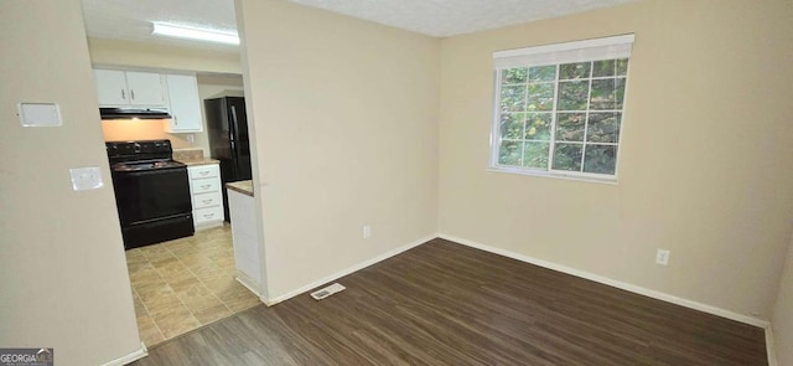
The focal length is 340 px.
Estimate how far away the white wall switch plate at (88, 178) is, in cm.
181.3
